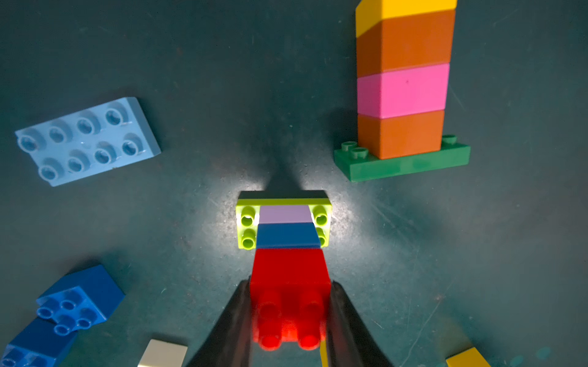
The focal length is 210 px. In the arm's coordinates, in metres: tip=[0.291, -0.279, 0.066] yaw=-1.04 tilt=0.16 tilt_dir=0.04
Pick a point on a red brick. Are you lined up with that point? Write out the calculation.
Red brick: at (290, 279)
Spot straight below the gripper: (291, 294)
Error right in the image ≈ -0.001 m
Error up in the image ≈ 0.022 m
Image right, in the arm's axes = (cos(yaw), sin(yaw)) = (cos(-1.04), sin(-1.04)) = (0.506, -0.862)
Image up, in the arm's axes = (-sin(yaw), cos(yaw)) = (0.862, 0.506)
Move = error right × image right + error up × image up = -0.001 × (0.506, -0.862) + 0.022 × (0.862, 0.506) = (0.018, 0.012) m
Target = tip + move = (0.291, -0.279) + (0.018, 0.012) = (0.309, -0.267) m
Distance to move = √(0.018² + 0.012²) = 0.022 m
Lined up (within 0.02 m)? 0.022 ≥ 0.02, so no
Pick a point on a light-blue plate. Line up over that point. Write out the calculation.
Light-blue plate: at (87, 139)
Spot straight below the gripper: (291, 294)
Error right in the image ≈ -0.108 m
Error up in the image ≈ 0.061 m
Image right, in the arm's axes = (cos(yaw), sin(yaw)) = (cos(-1.04), sin(-1.04)) = (0.506, -0.862)
Image up, in the arm's axes = (-sin(yaw), cos(yaw)) = (0.862, 0.506)
Move = error right × image right + error up × image up = -0.108 × (0.506, -0.862) + 0.061 × (0.862, 0.506) = (-0.002, 0.124) m
Target = tip + move = (0.291, -0.279) + (-0.002, 0.124) = (0.289, -0.155) m
Distance to move = √((-0.002)² + 0.124²) = 0.124 m
Lined up already (within 0.02 m)? 0.124 ≥ 0.02, so no
